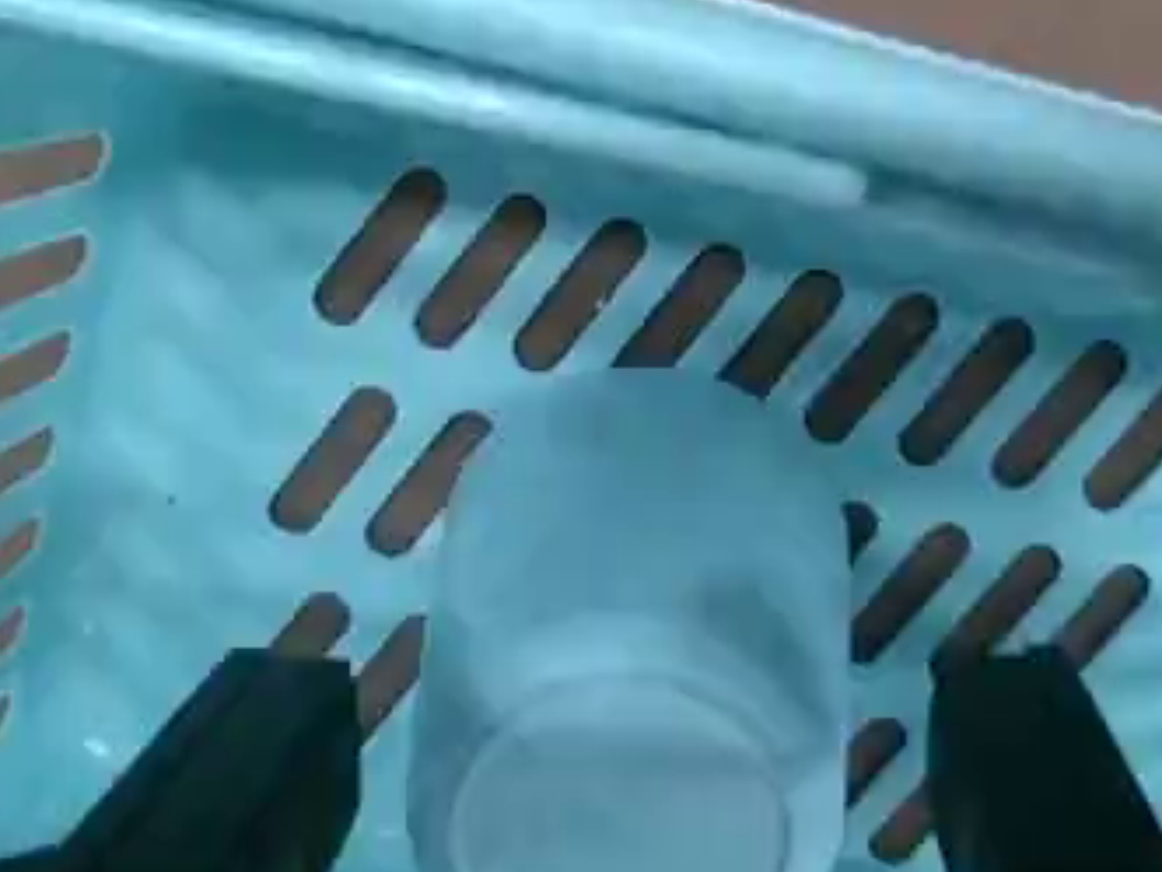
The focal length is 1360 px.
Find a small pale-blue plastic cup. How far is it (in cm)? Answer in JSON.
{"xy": [631, 698], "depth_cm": 16.6}
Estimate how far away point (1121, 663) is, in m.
0.26
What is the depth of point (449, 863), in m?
0.17
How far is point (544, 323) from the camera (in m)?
0.25
